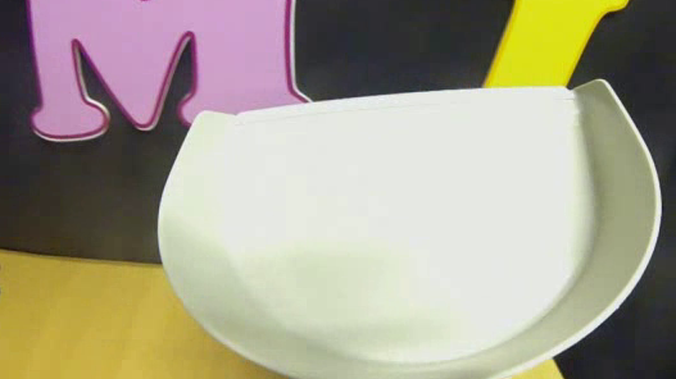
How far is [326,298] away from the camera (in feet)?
0.543

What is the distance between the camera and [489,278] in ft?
0.498

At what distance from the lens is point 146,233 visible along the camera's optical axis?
1.460 feet

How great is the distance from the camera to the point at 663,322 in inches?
19.37

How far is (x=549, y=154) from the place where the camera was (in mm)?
166

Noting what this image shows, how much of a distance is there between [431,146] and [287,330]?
111 millimetres

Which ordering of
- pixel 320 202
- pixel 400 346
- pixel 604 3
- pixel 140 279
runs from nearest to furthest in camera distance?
1. pixel 400 346
2. pixel 320 202
3. pixel 604 3
4. pixel 140 279

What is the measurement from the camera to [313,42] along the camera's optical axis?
30.4 cm

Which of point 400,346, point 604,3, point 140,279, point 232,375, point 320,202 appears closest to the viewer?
point 400,346

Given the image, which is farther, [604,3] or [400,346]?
[604,3]

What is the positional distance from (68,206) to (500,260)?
45.8cm

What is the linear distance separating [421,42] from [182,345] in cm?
43.7

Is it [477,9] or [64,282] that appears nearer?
[477,9]

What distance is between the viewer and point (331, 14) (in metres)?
0.289

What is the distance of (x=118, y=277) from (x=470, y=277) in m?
0.520

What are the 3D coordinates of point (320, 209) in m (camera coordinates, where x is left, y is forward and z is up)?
(0.008, 0.185, -0.010)

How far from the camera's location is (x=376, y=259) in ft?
0.556

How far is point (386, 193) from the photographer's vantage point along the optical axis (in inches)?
7.09

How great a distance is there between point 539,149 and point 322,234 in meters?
0.107

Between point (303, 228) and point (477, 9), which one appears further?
point (477, 9)

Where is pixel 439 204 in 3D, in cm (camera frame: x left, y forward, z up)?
(-4.3, 17.2, -0.7)

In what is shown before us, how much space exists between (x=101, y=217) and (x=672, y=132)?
67.2 cm

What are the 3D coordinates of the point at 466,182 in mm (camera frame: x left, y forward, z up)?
(-55, 172, 4)
